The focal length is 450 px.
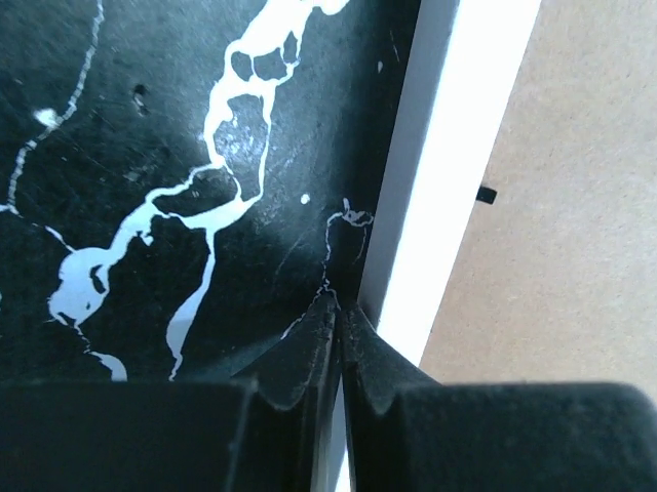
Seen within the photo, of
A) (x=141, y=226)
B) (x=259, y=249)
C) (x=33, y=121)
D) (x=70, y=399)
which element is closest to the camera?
(x=70, y=399)

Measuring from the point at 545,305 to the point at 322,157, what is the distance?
102mm

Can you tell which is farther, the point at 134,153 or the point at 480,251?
the point at 480,251

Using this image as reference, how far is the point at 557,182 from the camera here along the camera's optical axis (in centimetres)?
13.9

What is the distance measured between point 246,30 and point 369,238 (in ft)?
0.24

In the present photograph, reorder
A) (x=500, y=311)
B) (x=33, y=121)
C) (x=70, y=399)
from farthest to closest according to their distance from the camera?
(x=500, y=311), (x=33, y=121), (x=70, y=399)

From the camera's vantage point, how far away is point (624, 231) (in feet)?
0.50

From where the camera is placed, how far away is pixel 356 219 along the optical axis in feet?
0.45

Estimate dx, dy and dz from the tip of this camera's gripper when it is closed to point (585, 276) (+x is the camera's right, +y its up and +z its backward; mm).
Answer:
(91, 8, -8)

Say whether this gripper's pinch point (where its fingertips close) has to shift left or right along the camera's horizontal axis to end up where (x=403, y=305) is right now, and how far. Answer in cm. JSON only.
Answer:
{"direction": "right", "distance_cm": 1.9}

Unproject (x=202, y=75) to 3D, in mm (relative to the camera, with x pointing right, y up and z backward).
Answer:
(-26, 35, -91)

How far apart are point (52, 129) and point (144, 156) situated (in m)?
0.02

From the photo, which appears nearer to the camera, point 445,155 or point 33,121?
point 33,121

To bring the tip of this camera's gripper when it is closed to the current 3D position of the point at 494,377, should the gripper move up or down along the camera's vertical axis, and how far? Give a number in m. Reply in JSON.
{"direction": "down", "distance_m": 0.034}

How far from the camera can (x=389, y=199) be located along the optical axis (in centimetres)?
12.1

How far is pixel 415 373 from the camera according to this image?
0.08 metres

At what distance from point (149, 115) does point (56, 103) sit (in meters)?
0.02

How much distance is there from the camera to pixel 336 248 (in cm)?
13.8

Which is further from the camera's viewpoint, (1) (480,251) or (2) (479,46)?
(1) (480,251)

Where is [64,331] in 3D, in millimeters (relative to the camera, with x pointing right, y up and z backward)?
(-61, -20, -104)

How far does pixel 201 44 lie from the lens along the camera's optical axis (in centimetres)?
8.9

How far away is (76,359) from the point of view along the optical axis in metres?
0.11

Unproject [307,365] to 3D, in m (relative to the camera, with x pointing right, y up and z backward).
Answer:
(-0.004, -0.024, -0.088)

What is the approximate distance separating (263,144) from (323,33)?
0.03 m

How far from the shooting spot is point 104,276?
10.2 cm

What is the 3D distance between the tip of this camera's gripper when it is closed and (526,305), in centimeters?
7.0

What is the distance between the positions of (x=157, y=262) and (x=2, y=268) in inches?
1.18
